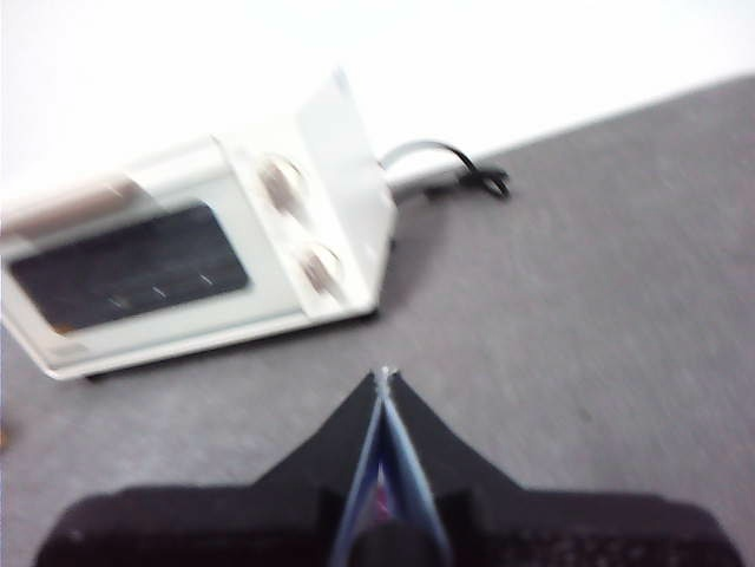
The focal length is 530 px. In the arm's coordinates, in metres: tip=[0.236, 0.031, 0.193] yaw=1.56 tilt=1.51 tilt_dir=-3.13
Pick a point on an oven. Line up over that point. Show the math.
Oven: pixel (202, 253)
Going straight down, the gripper lands: below the picture
Offset right in the picture ≈ -0.177 m
Offset up in the picture ≈ 0.312 m
Picture right, in the arm's axes = (cos(yaw), sin(yaw)) = (cos(1.56), sin(1.56)) = (0.011, 1.000)
Picture up, in the arm's axes = (-sin(yaw), cos(yaw)) = (-1.000, 0.011)
Move = offset right × picture right + offset up × picture up = -0.177 × (0.011, 1.000) + 0.312 × (-1.000, 0.011) = (-0.314, -0.174) m
Goal = tip + move = (0.236, 0.031) + (-0.314, -0.174) = (-0.078, -0.143) m
Length of the move = √((-0.314)² + (-0.174)²) = 0.359 m
Lined up before moving (within 0.02 m)? 0.359 ≥ 0.02, so no
